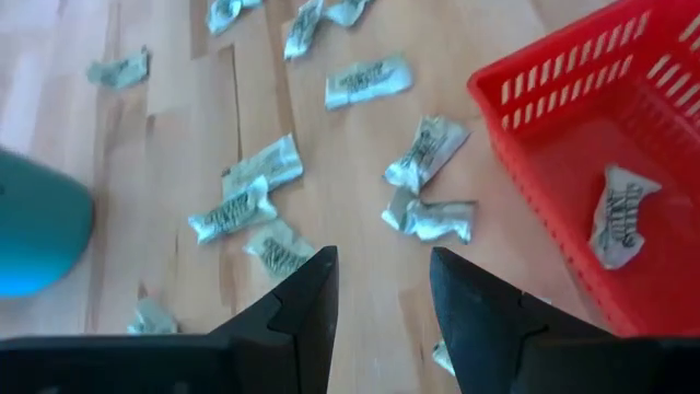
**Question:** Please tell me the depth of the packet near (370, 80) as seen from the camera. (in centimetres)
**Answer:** 24.5

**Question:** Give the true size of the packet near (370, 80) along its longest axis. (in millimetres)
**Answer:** 59

